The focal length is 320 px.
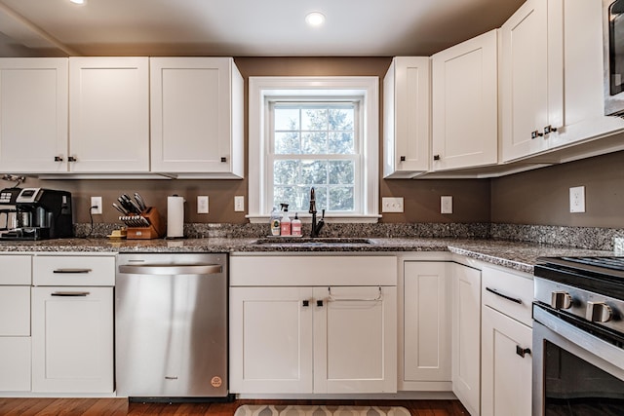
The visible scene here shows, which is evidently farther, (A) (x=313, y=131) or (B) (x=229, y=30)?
(A) (x=313, y=131)

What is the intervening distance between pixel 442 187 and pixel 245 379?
189cm

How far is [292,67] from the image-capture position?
241 centimetres

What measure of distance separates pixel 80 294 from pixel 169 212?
0.71m

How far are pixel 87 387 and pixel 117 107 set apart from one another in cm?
170

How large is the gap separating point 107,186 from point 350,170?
1905 mm

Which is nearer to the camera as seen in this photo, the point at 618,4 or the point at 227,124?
the point at 618,4

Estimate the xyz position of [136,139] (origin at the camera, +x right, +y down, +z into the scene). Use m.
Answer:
(-1.17, -0.45, 2.09)

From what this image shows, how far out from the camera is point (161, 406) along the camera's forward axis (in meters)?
1.80

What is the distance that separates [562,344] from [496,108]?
1311mm

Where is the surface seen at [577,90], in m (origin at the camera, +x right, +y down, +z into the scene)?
(1.04, -0.46, 1.23)

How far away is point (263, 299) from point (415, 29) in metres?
1.97

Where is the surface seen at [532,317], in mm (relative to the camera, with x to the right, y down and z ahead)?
(773, 382, 1104)

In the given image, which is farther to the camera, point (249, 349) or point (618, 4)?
point (249, 349)

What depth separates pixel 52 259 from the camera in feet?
5.85

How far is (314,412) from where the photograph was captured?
175 cm

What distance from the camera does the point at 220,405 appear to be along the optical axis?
1810 millimetres

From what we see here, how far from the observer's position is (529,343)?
3.78 feet

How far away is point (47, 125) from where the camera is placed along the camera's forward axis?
2.09 m

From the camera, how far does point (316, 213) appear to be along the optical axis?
2.38 meters

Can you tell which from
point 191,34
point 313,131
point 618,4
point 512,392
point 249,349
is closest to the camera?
point 618,4

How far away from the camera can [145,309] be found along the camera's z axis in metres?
1.76

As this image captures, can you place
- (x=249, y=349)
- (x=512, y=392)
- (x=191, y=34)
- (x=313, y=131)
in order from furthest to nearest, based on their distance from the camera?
(x=313, y=131) > (x=191, y=34) > (x=249, y=349) > (x=512, y=392)
